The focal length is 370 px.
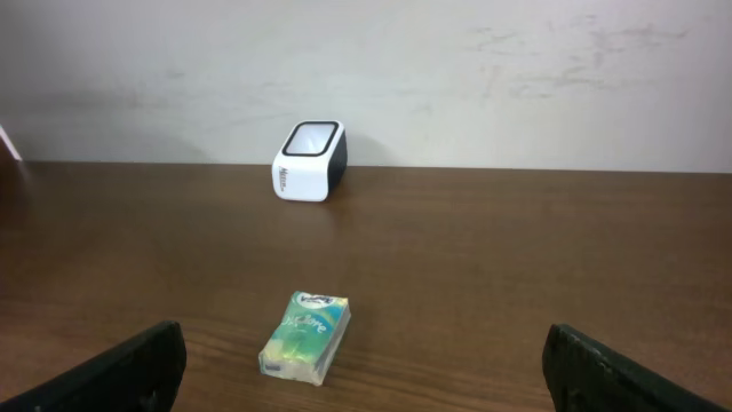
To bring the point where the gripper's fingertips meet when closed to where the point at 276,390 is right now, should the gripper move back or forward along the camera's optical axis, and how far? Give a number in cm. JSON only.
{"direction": "forward", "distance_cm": 18.7}

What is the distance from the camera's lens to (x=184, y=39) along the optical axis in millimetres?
641

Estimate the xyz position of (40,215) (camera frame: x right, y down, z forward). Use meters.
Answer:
(-0.531, 0.018, 0.606)

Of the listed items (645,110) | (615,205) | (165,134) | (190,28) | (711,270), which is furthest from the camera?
(165,134)

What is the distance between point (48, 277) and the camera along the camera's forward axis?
445 millimetres

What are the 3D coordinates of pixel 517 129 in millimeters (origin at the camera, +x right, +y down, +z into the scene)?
(236, -114, 564)

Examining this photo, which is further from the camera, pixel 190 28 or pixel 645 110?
pixel 190 28

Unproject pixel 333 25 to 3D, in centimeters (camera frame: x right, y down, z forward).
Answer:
(-4.5, -27.2, 56.3)

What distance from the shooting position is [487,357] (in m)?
0.291

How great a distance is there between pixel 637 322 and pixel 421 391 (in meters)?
0.194

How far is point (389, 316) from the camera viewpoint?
339 mm

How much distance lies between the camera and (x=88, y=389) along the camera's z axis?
0.207 feet

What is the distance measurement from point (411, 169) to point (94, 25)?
63.7 centimetres

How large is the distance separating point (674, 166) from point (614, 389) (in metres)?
0.619

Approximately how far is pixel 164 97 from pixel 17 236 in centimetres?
32.8

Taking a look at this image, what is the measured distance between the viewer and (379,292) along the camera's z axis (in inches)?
14.50

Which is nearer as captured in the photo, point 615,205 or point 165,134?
point 615,205

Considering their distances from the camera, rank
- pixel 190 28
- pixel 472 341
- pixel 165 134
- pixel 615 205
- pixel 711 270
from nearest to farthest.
1. pixel 472 341
2. pixel 711 270
3. pixel 615 205
4. pixel 190 28
5. pixel 165 134

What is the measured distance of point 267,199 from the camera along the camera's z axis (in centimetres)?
57.8

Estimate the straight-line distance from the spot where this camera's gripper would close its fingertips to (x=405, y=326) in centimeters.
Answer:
24.5

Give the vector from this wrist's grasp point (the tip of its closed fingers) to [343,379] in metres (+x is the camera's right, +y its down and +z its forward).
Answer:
(-0.014, 0.100, 0.190)

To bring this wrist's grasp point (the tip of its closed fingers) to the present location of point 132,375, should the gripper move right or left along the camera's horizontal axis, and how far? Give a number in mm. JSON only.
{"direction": "left", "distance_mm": 46}

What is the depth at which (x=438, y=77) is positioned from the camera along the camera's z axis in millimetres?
557

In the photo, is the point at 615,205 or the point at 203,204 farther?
the point at 203,204

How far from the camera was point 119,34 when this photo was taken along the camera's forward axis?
67.0cm

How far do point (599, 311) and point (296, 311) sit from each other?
0.262 metres

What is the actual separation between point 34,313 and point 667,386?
0.522 m
